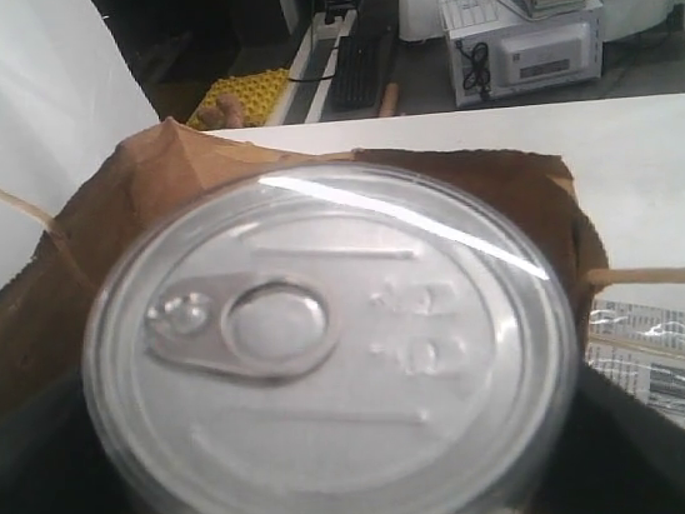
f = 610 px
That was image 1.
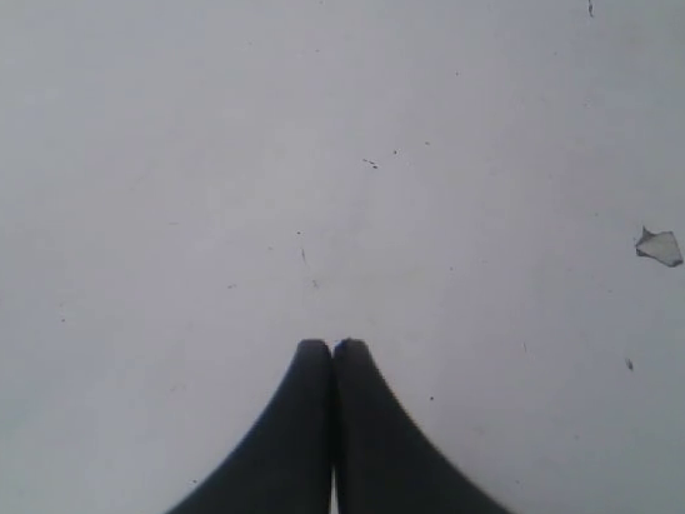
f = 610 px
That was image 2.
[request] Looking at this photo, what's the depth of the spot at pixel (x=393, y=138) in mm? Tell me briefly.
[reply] It's 326 millimeters away.
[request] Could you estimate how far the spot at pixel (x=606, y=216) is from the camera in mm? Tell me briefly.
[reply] Looks like 303 millimeters.
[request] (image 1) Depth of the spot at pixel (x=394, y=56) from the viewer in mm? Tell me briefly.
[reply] The camera is 2054 millimeters from the spot at pixel (x=394, y=56).
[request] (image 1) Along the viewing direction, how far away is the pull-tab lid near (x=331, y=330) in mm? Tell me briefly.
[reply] I'd say 90 millimeters.
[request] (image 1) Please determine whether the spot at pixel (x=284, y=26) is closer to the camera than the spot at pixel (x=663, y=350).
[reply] no
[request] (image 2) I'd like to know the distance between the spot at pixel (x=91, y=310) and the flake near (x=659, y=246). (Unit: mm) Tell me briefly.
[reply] My estimate is 254 millimeters.
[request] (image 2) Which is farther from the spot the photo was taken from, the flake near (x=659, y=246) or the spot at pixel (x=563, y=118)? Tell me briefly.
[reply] Farther: the spot at pixel (x=563, y=118)
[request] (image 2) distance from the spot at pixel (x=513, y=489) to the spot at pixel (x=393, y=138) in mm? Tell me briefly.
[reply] Around 180 millimeters.
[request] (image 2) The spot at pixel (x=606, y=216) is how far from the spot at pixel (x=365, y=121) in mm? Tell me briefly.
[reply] Somewhere around 131 millimeters.
